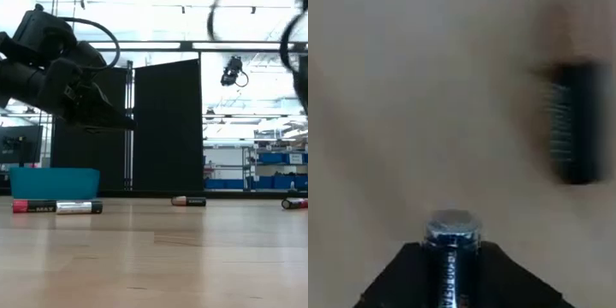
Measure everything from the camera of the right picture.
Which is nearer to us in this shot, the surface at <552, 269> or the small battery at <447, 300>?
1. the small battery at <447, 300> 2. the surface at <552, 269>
1. the small battery at <447, 300>
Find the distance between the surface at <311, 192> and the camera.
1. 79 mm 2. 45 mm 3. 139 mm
3. 139 mm
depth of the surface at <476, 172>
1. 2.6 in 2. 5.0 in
2. 5.0 in
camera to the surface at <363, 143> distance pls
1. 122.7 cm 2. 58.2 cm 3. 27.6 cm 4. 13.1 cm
4. 13.1 cm
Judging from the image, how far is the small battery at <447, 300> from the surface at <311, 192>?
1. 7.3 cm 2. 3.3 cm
1. 7.3 cm
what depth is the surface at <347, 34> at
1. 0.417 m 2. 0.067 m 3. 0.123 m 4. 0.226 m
3. 0.123 m
